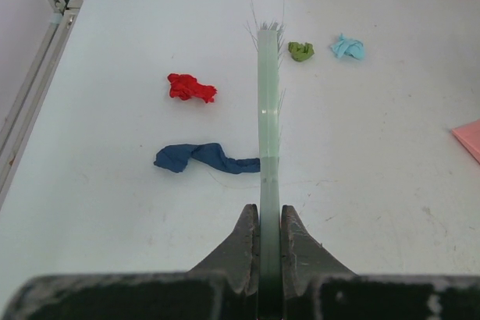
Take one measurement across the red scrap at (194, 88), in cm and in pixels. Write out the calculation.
Actual size ~ 6.2 cm
Edge pixels: (171, 86), (216, 90)
Size in the image = sqrt((216 - 171)**2 + (90 - 86)**2) = 45 px
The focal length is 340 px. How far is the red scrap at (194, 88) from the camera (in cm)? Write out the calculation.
Distance from the camera = focal length * actual size / size in the image = 340 * 6.2 / 45 = 46.8 cm
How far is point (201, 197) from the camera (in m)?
0.401
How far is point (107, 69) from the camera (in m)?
0.492
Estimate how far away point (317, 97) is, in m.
0.489
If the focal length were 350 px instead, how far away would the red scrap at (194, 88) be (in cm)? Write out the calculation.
Distance from the camera = focal length * actual size / size in the image = 350 * 6.2 / 45 = 48.2 cm
